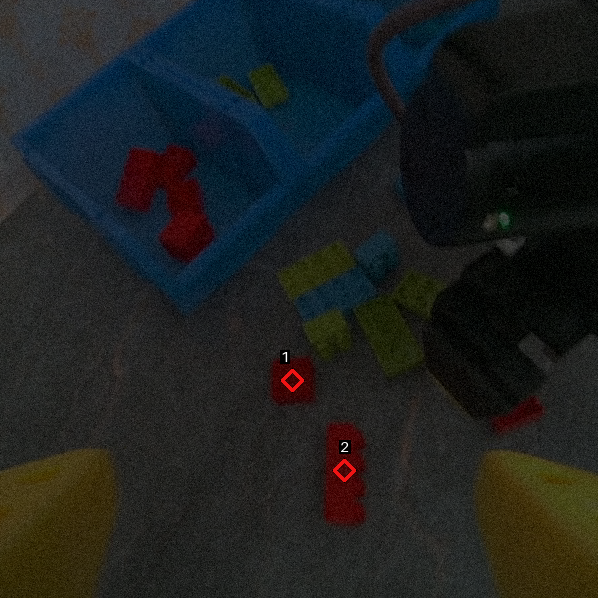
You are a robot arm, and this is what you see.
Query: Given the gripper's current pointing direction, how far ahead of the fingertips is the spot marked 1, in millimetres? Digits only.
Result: 259
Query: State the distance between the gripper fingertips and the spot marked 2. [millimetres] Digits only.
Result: 271
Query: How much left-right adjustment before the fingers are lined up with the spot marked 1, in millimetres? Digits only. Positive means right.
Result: -2
